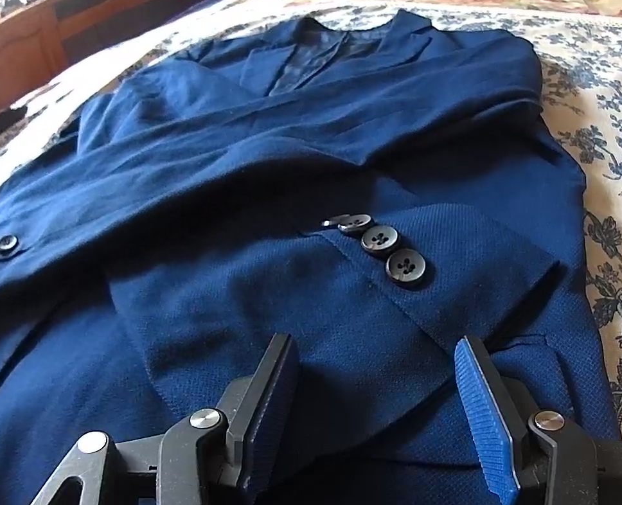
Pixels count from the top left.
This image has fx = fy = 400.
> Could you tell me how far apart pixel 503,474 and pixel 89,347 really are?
About 15.5 centimeters apart.
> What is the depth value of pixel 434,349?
Roughly 12.0 centimeters.
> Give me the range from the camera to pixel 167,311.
Roughly 14.6 centimeters.
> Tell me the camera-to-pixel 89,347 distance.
Pixel 89,347 sits about 14.5 centimeters away.
